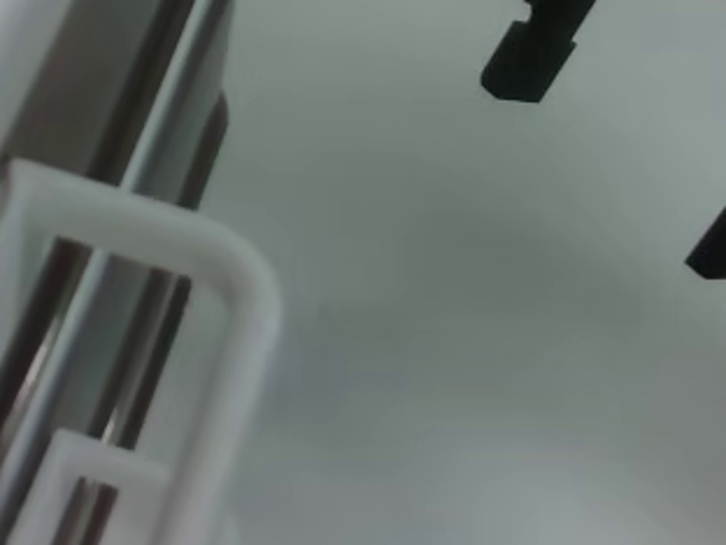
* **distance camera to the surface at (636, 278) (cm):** 45.1
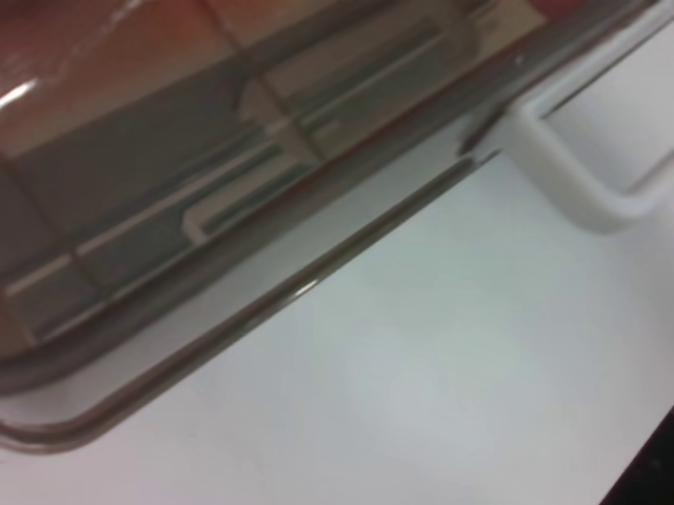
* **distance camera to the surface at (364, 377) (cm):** 39.1
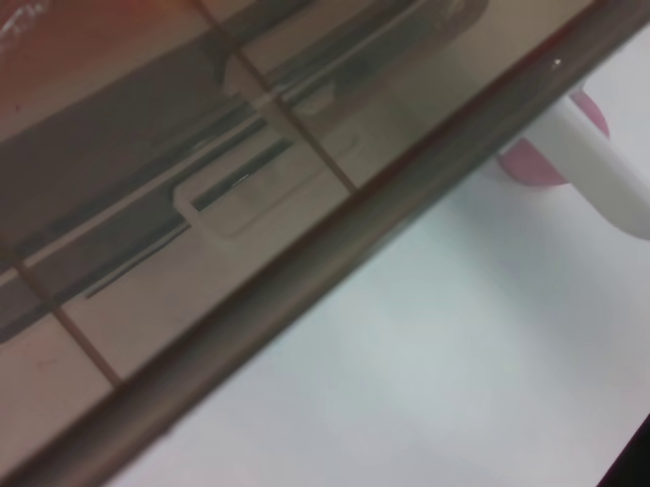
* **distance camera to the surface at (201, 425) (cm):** 34.4
